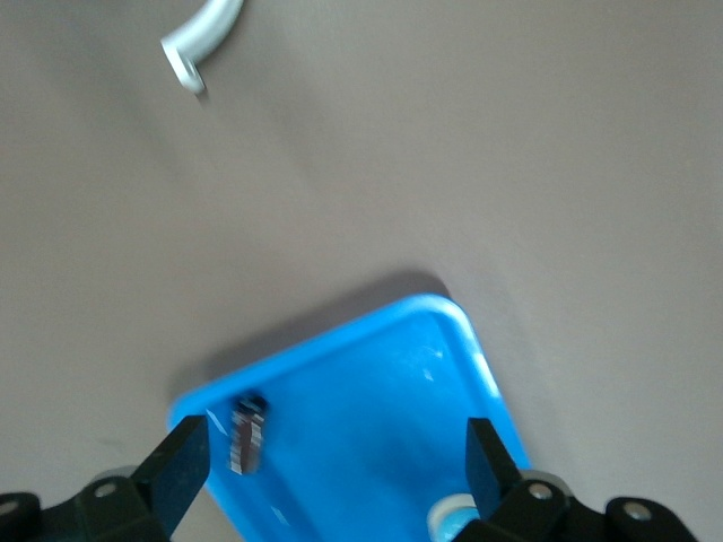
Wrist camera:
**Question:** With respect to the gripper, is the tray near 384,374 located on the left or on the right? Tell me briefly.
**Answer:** Going by the photo, right.

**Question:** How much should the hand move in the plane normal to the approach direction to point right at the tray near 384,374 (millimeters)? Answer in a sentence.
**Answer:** You'd move 27 millimeters right and 42 millimeters down.

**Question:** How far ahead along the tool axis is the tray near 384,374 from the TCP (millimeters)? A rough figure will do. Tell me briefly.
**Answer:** Looks like 213 millimeters.

